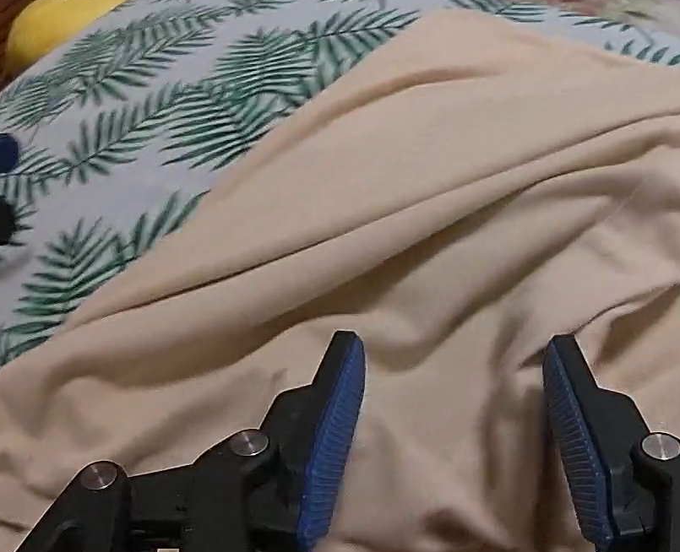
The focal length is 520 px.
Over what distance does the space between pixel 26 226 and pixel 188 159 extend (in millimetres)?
112

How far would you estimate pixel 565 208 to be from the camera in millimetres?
172

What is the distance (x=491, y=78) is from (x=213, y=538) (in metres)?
0.266

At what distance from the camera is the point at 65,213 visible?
0.272 meters

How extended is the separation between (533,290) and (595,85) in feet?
0.408

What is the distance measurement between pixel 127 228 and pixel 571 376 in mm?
226

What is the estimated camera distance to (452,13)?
32.3 centimetres

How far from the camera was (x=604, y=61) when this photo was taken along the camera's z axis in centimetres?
26.9

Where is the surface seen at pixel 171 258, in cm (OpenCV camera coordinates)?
(-6.7, -0.5, 20.0)

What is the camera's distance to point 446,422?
155mm

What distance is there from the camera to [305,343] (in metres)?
0.177

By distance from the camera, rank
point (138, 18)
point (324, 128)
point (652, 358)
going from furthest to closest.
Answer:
point (138, 18)
point (324, 128)
point (652, 358)

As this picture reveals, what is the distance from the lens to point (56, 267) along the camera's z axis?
0.248m

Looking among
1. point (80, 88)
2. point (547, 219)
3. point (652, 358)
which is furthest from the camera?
point (80, 88)

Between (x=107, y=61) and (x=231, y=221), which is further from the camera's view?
(x=107, y=61)

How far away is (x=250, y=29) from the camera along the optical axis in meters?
0.375

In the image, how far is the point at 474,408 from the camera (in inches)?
6.07

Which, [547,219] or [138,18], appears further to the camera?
[138,18]

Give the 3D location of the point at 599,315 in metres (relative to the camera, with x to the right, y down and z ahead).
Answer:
(0.078, 0.014, 0.145)

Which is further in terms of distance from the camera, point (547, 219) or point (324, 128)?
point (324, 128)

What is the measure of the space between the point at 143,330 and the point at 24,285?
0.122 metres

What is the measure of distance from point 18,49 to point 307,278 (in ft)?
2.581

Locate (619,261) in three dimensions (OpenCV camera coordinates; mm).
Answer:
(93, -3, 157)
